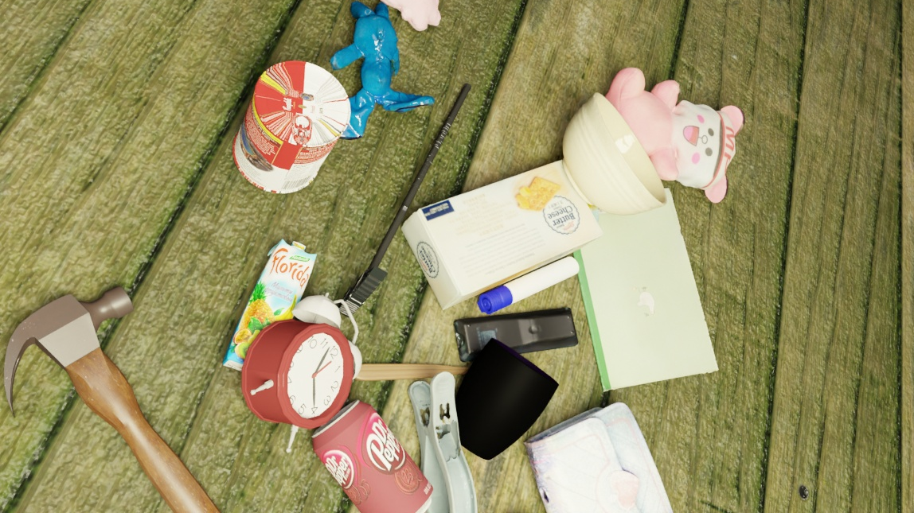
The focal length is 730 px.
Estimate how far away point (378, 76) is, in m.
0.774
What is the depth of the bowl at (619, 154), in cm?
84.5
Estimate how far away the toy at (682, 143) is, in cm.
98.0
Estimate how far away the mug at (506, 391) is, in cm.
74.0
